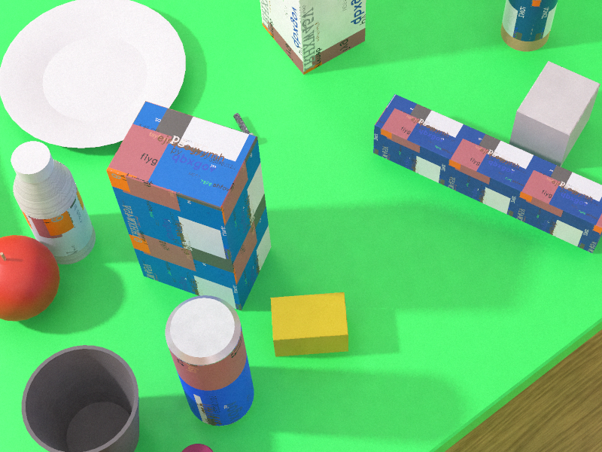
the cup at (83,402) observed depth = 878 mm
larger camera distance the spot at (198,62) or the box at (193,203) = The spot at (198,62)
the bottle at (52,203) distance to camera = 870 mm
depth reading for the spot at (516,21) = 1015 mm
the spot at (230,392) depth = 818 mm
